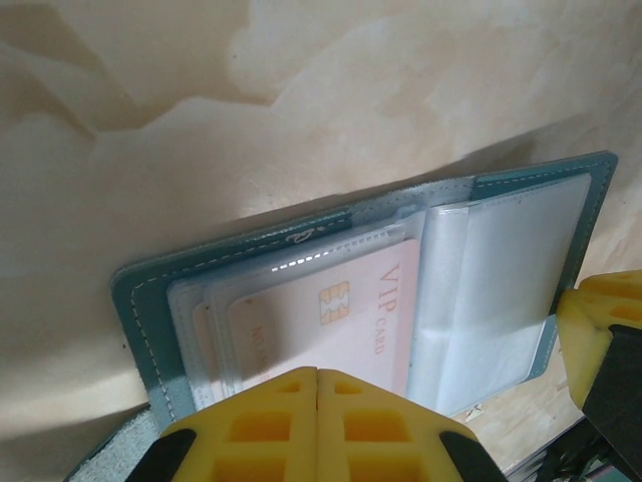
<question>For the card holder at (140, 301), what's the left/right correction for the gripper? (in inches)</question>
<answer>It comes to 1.5 inches to the left.</answer>
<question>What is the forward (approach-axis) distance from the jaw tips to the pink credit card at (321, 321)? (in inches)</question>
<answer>0.6 inches in the pointing direction.</answer>
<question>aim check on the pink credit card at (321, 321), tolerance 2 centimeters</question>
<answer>Yes</answer>
